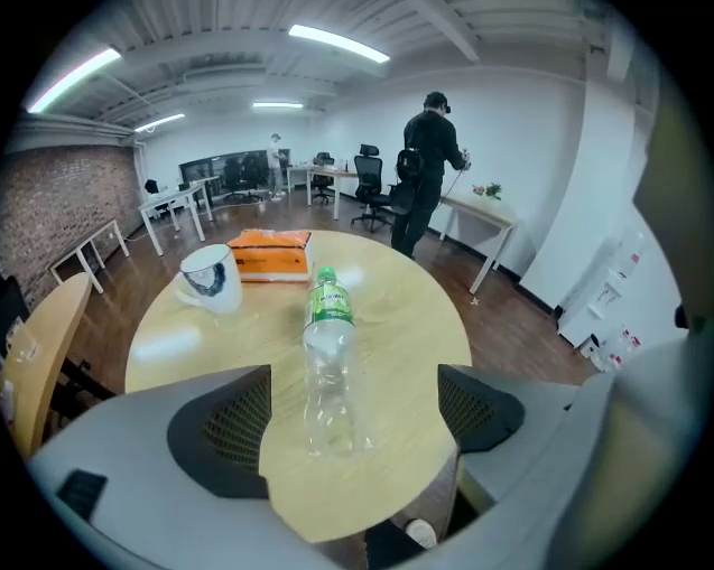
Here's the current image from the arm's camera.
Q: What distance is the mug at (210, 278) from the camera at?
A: roughly 170 mm
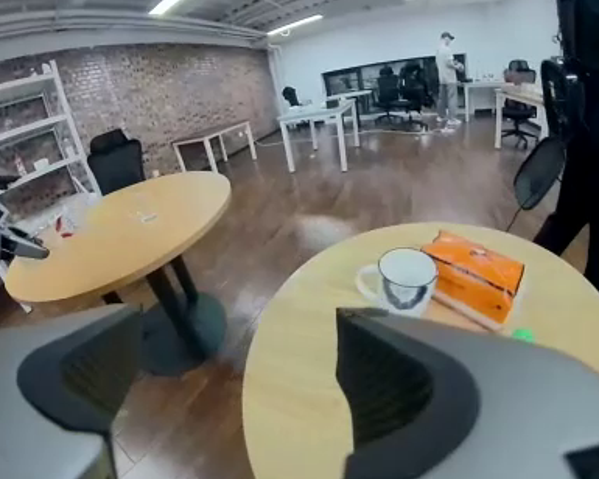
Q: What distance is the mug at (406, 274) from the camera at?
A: roughly 317 mm
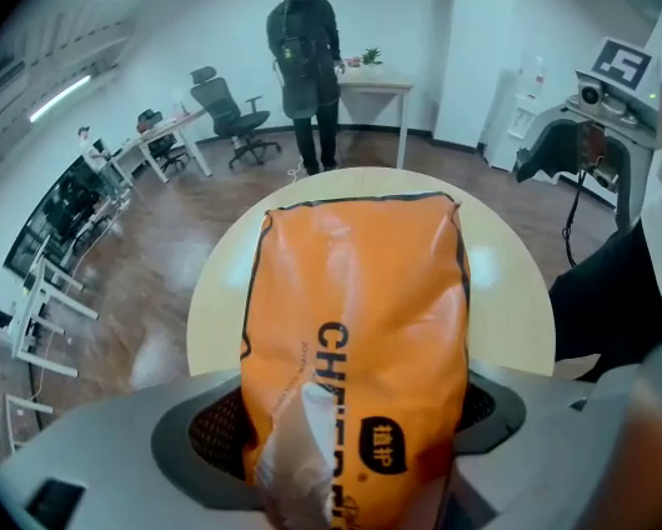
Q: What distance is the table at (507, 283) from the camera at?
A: roughly 215 mm
